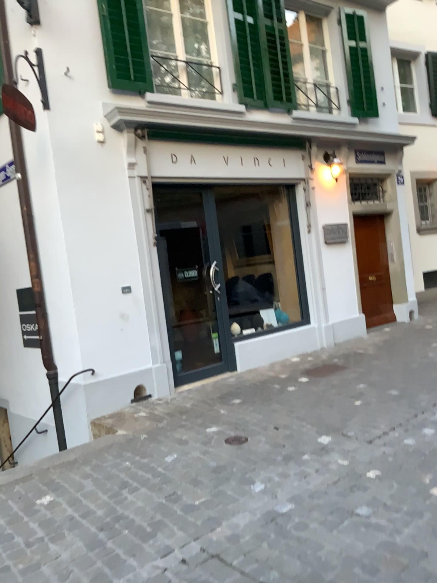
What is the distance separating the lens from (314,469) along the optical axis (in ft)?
10.5

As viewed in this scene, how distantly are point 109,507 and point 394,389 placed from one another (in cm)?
285

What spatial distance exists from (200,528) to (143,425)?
6.04ft

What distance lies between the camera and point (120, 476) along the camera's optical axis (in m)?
3.39

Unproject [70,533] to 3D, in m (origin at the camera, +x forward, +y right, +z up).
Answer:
(2.74, -0.83, -1.40)

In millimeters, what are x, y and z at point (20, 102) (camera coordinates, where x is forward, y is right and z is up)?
(4164, -1688, 1564)

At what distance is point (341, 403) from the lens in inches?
174

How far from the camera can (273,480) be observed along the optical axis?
3100 millimetres

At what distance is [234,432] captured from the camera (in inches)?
157

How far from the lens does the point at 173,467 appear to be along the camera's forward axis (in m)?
3.46

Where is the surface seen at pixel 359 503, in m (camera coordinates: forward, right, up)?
(2.67, 0.78, -1.20)

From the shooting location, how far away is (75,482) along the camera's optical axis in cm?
335

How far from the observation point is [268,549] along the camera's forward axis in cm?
238

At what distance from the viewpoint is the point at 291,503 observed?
279 cm
